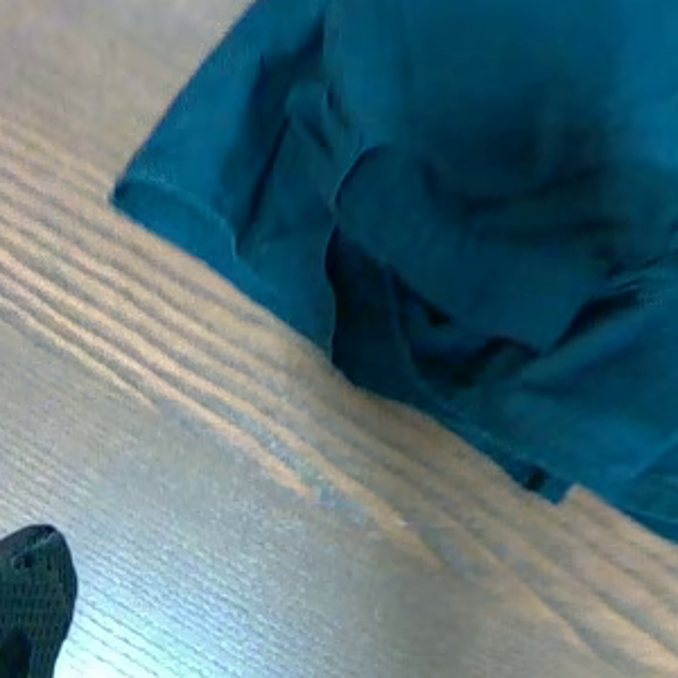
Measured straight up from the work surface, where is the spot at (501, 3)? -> 6.6 centimetres.
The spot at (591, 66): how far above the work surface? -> 6.8 centimetres.
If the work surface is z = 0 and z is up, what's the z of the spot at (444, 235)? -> 3.9 centimetres.
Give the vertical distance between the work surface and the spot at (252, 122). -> 3.3 centimetres.
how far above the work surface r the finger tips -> 22.6 centimetres.
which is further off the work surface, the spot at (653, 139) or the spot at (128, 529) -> The spot at (653, 139).
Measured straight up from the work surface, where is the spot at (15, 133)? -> 0.0 centimetres.
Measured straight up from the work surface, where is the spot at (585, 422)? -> 2.7 centimetres.
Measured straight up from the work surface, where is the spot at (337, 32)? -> 6.2 centimetres.
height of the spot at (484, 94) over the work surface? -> 5.5 centimetres.
